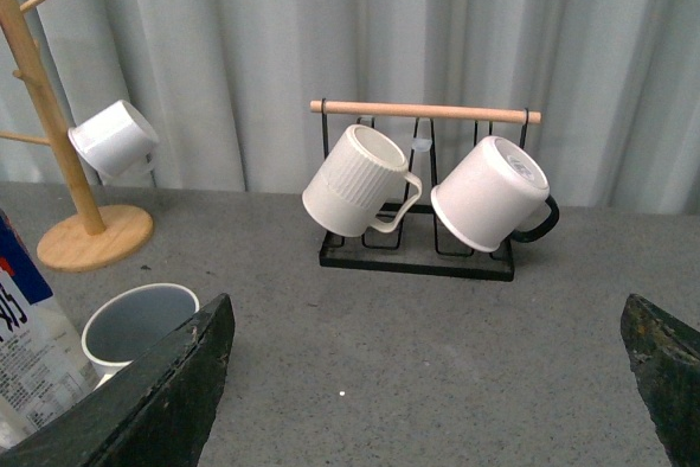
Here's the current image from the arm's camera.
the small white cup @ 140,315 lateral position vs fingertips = 0.20 metres to the left.
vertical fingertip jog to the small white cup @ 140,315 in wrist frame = 0.20 metres down.
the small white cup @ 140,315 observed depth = 0.38 metres.
